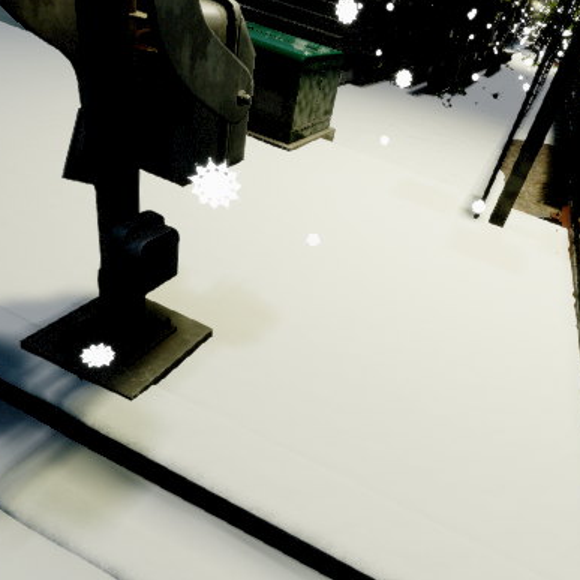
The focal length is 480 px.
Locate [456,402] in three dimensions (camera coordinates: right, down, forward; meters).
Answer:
(1.02, 0.69, 2.80)

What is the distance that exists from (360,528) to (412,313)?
1.87m

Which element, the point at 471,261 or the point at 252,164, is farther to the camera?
the point at 252,164

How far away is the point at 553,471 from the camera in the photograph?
2.46 m

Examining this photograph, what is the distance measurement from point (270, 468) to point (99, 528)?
0.76 metres

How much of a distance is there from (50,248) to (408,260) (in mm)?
2778

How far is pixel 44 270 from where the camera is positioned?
320cm

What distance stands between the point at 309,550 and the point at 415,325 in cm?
187

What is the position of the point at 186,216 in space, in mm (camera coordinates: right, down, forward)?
(-831, -590, 4143)

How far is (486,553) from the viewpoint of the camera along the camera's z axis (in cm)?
196

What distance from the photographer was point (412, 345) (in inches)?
126

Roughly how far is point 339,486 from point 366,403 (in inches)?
24.5

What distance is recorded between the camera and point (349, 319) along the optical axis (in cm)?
333

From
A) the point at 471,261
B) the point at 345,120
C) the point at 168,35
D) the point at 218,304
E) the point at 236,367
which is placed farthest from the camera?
the point at 345,120

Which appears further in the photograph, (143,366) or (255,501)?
(143,366)

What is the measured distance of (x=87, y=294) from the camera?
10.1ft

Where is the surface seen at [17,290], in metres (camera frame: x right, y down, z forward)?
(-1.58, 0.02, 3.00)

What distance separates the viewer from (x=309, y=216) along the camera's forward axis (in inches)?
183

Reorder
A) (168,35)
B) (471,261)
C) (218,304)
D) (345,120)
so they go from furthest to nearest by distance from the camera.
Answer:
(345,120) → (471,261) → (218,304) → (168,35)

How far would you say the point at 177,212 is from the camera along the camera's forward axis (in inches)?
165

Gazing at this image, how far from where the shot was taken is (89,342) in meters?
2.60

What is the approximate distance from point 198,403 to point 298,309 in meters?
1.11

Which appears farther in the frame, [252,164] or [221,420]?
[252,164]
